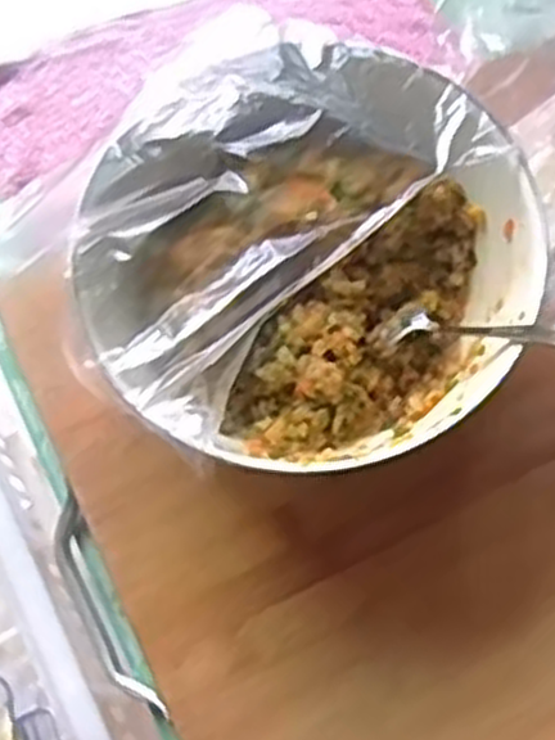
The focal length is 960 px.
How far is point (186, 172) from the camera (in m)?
0.38
